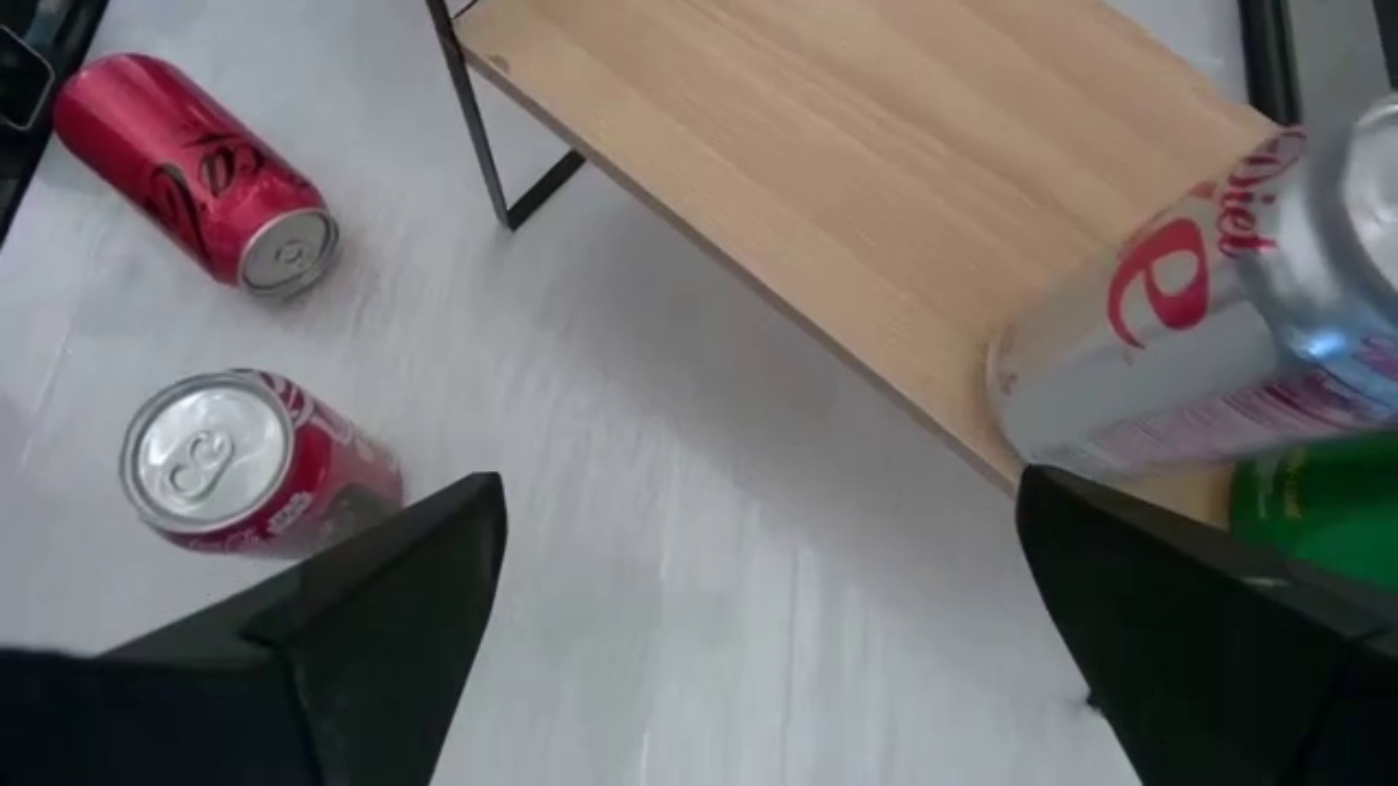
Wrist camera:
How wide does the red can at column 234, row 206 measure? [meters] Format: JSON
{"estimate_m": 0.060}
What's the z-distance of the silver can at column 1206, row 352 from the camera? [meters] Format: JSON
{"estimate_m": 0.151}
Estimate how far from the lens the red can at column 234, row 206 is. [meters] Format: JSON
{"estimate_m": 0.318}
